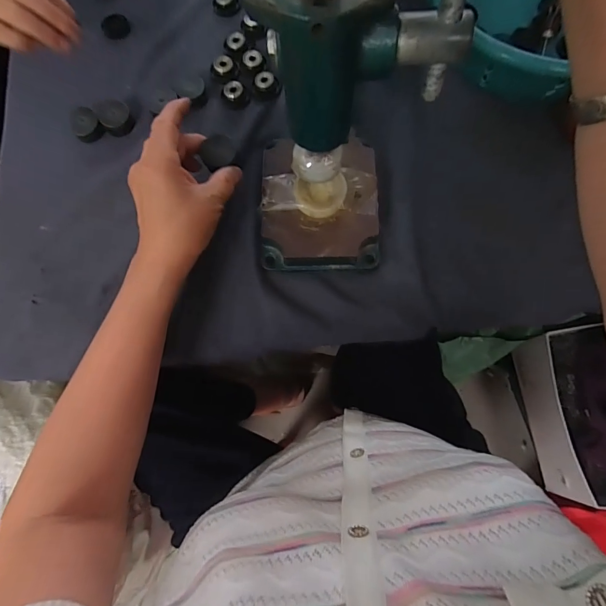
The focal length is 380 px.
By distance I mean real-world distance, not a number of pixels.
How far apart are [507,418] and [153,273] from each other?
788 mm

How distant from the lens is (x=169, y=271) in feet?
0.98

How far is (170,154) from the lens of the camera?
0.29 metres

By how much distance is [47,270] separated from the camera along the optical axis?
382 millimetres

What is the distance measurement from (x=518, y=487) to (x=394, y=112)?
36.0 centimetres

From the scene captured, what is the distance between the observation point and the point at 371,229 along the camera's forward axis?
35.0 centimetres

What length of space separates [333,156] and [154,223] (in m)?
0.15

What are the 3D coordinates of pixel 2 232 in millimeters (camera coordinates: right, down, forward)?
(-315, -74, 397)

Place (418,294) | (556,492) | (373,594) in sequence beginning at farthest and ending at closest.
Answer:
1. (556,492)
2. (418,294)
3. (373,594)

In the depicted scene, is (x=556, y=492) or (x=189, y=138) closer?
(x=189, y=138)

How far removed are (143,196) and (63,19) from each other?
20.3cm

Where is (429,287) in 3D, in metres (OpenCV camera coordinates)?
(0.122, -0.015, 0.364)

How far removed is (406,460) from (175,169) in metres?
0.29

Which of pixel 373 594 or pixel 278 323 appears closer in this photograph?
pixel 373 594

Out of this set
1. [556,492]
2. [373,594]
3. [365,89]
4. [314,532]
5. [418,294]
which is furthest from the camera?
[556,492]

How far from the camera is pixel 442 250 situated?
38.2 centimetres

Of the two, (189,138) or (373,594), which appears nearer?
(373,594)

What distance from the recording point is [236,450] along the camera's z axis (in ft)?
2.14

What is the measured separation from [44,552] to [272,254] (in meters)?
0.28

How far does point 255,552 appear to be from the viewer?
222 millimetres

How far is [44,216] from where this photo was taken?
39.6cm

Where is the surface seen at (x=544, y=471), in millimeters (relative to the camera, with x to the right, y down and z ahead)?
(429, 299, 672)

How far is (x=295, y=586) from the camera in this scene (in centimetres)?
19.3
